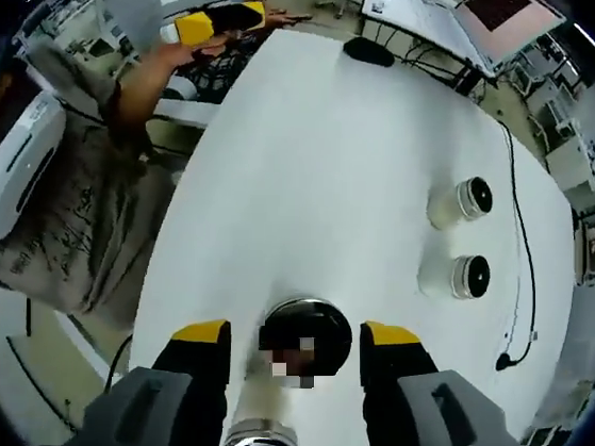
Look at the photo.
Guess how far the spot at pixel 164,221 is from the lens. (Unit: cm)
I'd estimate 24.3 cm.
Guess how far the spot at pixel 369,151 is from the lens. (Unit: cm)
I'd estimate 28.6 cm.
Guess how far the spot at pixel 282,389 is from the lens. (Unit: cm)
I'd estimate 20.9 cm.
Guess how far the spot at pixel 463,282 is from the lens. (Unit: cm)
I'd estimate 16.9 cm.
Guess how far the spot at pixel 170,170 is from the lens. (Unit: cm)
I'd estimate 40.1 cm.
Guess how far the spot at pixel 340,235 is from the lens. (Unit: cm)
I'd estimate 25.6 cm.
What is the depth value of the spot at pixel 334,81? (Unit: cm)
31.5 cm or so.
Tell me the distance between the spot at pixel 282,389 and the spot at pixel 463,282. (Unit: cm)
Around 22.7 cm.
